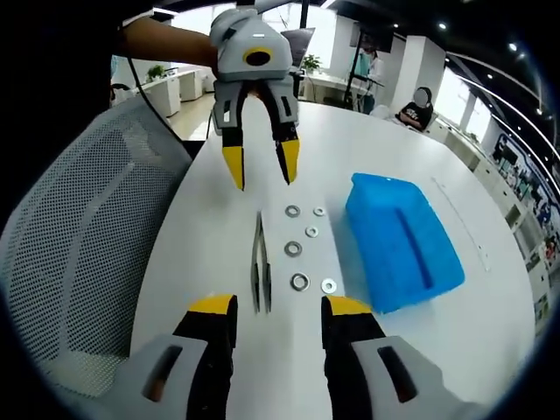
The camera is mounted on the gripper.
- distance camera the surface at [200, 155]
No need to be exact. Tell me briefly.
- Close to 31 centimetres.
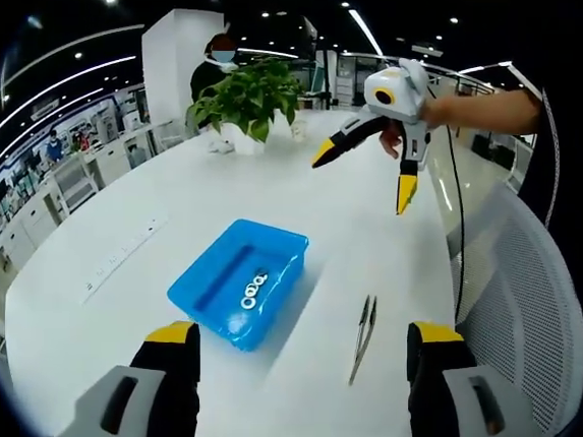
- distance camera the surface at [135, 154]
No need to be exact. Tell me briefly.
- Close to 271 centimetres.
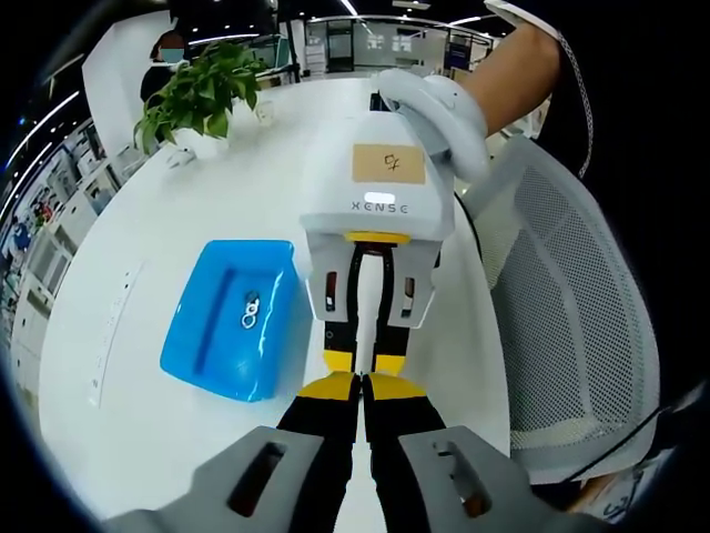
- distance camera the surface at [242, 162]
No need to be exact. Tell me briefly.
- Close to 48 centimetres.
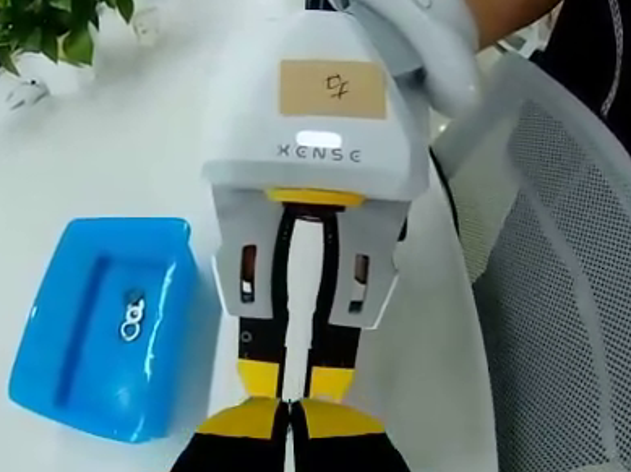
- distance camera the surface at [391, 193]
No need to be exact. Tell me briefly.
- Close to 8 centimetres.
